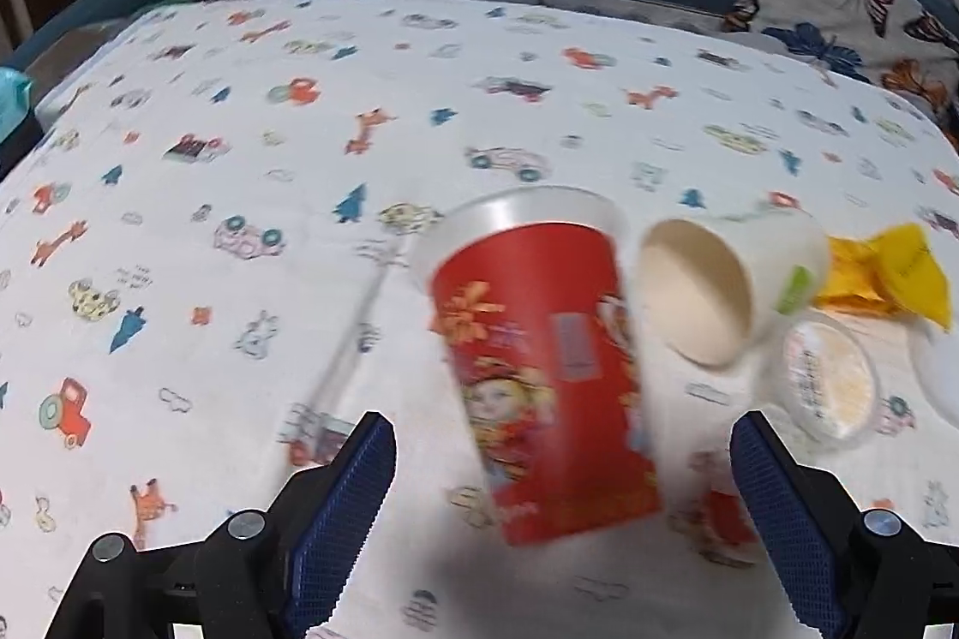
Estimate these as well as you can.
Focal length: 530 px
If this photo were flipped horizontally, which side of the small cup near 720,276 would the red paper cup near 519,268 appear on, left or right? right
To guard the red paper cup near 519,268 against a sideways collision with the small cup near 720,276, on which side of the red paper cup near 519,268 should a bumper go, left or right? right
